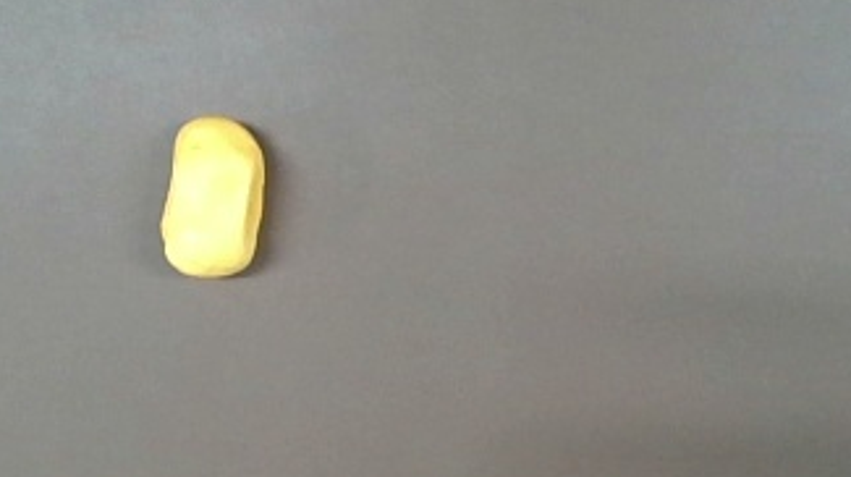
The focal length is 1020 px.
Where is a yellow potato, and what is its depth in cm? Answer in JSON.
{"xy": [210, 221], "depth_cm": 57.6}
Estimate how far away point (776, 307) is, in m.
0.624
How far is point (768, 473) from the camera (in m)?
0.645
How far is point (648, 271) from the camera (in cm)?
62.2
